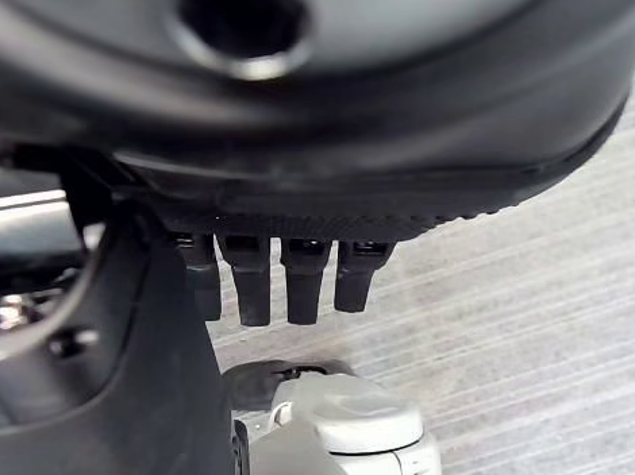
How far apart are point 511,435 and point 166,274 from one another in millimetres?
630

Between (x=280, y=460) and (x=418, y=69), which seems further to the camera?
(x=280, y=460)

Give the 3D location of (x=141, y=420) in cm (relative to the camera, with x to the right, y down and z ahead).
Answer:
(-2.8, 2.9, 6.1)

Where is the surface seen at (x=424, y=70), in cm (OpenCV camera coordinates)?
(1.3, -2.1, 5.4)

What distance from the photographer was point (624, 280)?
0.60m

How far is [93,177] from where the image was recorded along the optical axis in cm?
6.0

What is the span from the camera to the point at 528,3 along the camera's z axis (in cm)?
5.1

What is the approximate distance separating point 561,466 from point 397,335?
0.28 meters

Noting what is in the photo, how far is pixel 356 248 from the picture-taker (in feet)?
0.45

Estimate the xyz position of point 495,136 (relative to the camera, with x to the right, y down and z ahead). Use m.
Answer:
(0.026, -0.015, 0.064)

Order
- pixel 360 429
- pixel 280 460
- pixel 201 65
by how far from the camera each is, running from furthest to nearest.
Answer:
pixel 360 429 > pixel 280 460 > pixel 201 65

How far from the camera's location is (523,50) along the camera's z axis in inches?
2.16

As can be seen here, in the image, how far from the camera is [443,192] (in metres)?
0.07

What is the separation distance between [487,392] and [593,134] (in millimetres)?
582

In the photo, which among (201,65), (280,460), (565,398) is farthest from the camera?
(565,398)

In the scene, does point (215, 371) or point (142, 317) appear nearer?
point (142, 317)

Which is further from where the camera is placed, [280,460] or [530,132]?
[280,460]

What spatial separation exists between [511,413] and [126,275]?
24.93 inches

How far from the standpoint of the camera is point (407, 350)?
578 mm

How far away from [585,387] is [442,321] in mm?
215

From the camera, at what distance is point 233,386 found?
55.7cm

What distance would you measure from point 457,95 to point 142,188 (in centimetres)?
4.9

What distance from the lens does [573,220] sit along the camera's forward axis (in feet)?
2.03
